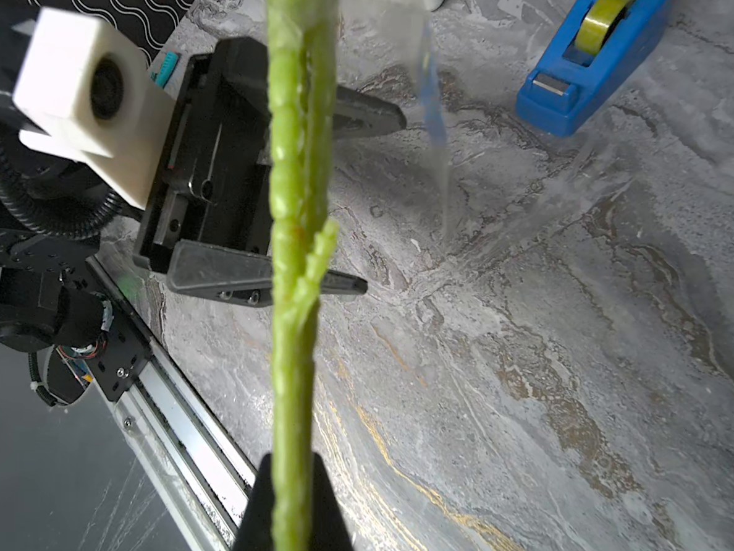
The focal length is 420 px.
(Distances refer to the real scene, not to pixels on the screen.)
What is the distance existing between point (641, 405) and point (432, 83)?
0.298 meters

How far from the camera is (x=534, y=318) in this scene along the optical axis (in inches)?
13.87

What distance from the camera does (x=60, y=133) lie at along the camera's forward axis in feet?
0.406

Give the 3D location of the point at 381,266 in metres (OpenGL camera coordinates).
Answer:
(0.010, 0.009, -0.398)

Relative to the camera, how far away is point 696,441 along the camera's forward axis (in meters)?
0.309

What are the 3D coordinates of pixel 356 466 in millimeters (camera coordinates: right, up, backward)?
(-13, -147, -360)

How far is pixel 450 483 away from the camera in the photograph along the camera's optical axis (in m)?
0.339

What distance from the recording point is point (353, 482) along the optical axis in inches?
14.11

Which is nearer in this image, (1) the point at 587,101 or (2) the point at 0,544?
(1) the point at 587,101

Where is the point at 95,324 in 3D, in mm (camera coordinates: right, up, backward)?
(-325, -55, -451)

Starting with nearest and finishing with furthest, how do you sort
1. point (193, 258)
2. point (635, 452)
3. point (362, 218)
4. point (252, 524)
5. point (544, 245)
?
point (252, 524) → point (193, 258) → point (635, 452) → point (544, 245) → point (362, 218)

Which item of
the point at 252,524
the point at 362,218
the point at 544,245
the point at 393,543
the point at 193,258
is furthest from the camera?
the point at 362,218

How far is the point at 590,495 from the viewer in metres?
0.316

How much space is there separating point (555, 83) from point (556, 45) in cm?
4.4

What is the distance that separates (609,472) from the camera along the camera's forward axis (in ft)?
1.037

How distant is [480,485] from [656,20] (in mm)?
356

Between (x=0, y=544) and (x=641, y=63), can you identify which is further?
(x=0, y=544)

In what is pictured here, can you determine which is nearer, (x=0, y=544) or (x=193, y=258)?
(x=193, y=258)

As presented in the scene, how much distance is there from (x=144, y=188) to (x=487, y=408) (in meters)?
0.287

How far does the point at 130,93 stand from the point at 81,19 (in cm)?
2.7

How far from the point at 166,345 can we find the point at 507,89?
434 millimetres

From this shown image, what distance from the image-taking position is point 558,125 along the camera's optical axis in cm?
37.0

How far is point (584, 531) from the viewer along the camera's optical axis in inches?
12.26
